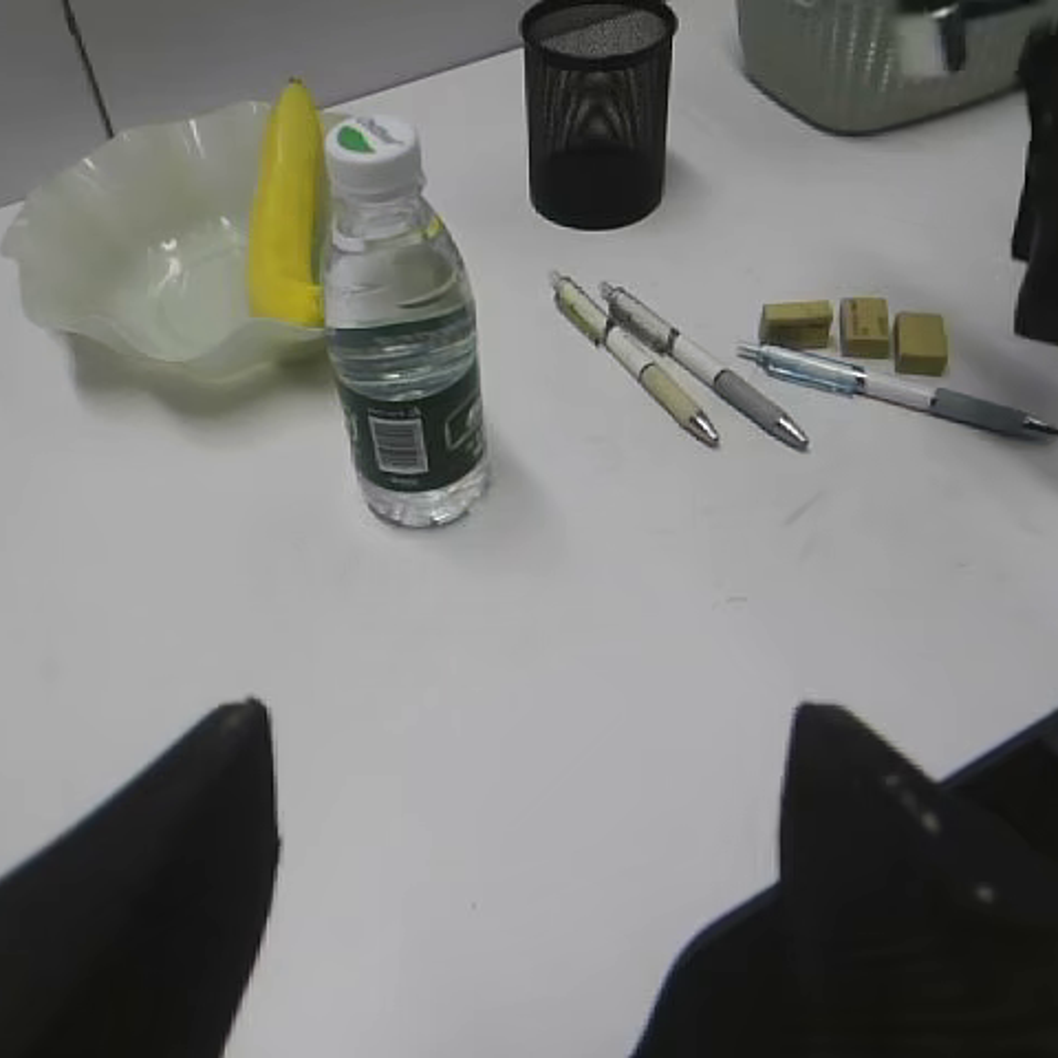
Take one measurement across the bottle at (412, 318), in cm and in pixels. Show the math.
True span ≈ 5.4 cm
Edge pixels: (328, 330), (473, 311)
Span in pixels = √((473 - 328)² + (330 - 311)²) = 146 px
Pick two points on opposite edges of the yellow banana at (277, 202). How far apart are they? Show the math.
True span ≈ 3.2 cm
Edge pixels: (255, 202), (316, 203)
Span in pixels = √((316 - 255)² + (203 - 202)²) = 61 px
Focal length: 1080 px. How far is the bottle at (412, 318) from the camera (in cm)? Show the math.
Depth = focal length × true span / span in pixels = 1080 × 5.4 / 146 = 39.9 cm
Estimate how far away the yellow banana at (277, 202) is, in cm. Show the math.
Depth = focal length × true span / span in pixels = 1080 × 3.2 / 61 = 56.7 cm
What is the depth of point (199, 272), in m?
0.609
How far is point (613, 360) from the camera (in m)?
0.537
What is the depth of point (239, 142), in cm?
61.8
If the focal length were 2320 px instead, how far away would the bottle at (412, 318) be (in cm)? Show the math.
Depth = focal length × true span / span in pixels = 2320 × 5.4 / 146 = 85.8 cm
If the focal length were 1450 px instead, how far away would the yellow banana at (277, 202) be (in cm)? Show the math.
Depth = focal length × true span / span in pixels = 1450 × 3.2 / 61 = 76.1 cm
